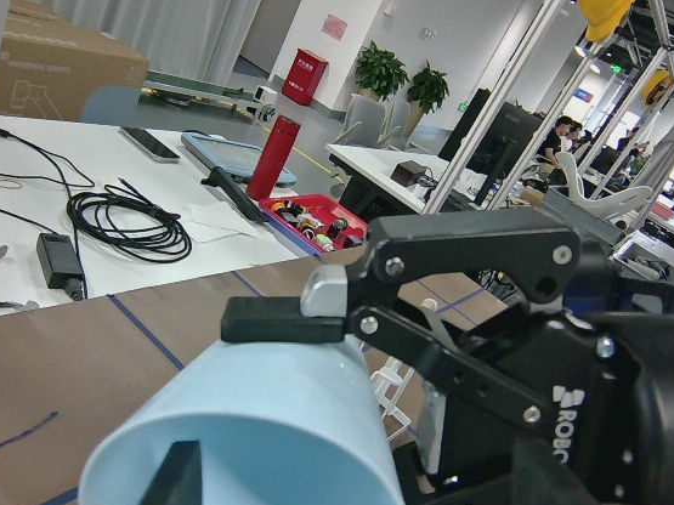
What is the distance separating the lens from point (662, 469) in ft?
0.510

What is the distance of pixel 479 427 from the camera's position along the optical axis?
178 mm

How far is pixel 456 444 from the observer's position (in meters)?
0.180

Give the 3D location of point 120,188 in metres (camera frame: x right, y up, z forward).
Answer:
(-0.444, 0.131, 1.145)

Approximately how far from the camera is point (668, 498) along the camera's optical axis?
0.512ft

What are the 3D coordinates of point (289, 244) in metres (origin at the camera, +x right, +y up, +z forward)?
(-0.110, 0.018, 1.298)

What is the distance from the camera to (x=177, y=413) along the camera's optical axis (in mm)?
127

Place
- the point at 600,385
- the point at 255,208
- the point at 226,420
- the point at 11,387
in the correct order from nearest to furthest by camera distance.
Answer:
the point at 226,420 → the point at 600,385 → the point at 11,387 → the point at 255,208

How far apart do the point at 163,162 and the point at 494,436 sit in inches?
52.09

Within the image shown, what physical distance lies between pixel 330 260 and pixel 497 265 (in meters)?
0.991

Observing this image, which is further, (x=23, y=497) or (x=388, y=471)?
(x=23, y=497)

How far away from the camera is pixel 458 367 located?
6.65 inches

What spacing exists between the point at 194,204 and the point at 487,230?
1162 mm

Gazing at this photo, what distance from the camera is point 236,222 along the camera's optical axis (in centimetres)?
128.0

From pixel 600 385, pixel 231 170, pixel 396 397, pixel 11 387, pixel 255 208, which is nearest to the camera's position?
pixel 600 385

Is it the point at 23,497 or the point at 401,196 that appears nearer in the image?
the point at 23,497

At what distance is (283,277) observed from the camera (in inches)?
39.55

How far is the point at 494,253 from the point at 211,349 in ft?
0.292

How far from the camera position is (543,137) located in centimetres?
191.8

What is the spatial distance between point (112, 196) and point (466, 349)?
1041mm

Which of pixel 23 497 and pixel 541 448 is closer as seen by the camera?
pixel 541 448

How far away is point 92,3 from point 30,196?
3.113m

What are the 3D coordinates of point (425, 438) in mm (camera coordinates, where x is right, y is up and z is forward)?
(29, -61, 186)
